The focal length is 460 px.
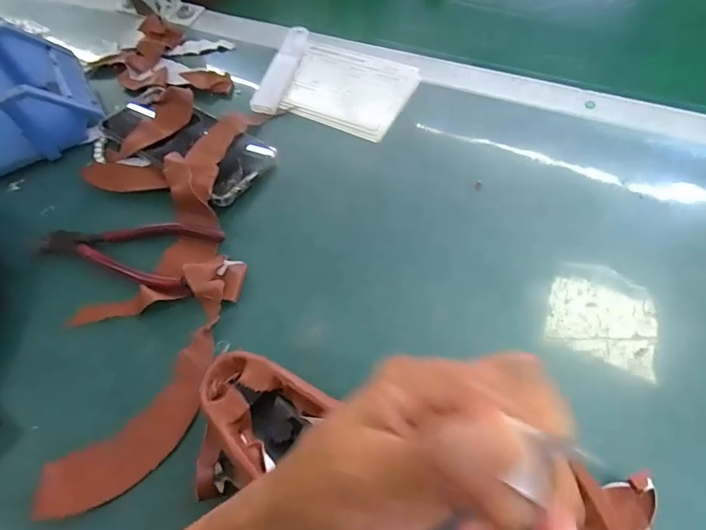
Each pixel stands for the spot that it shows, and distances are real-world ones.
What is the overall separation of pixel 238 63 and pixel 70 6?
28.4 cm

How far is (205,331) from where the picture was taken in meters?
0.339

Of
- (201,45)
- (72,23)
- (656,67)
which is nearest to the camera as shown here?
(201,45)

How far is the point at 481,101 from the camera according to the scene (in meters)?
0.458

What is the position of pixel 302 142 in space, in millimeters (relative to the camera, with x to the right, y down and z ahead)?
(-49, -118, 436)

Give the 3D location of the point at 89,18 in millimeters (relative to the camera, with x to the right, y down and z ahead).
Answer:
(-356, -333, 613)

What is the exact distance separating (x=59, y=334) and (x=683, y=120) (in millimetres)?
563

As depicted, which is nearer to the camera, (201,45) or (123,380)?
(123,380)

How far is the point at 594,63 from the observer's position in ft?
2.451

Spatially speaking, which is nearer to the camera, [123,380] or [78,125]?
[123,380]

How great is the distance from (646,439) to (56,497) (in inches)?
18.71

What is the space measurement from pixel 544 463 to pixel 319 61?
46.5 centimetres

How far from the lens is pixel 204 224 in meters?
0.386

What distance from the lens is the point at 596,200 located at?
37.9 centimetres

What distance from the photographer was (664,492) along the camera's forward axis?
40.9 centimetres

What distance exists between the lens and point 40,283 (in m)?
0.377

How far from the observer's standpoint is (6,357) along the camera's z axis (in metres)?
0.350

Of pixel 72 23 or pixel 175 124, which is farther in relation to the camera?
pixel 72 23

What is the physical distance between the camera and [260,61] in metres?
0.519

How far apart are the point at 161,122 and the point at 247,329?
223 millimetres

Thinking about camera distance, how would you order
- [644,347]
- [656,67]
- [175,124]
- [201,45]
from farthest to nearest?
[656,67]
[201,45]
[175,124]
[644,347]

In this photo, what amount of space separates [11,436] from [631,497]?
39.9 cm

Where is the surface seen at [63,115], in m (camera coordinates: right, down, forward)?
(-0.272, -0.141, 0.429)
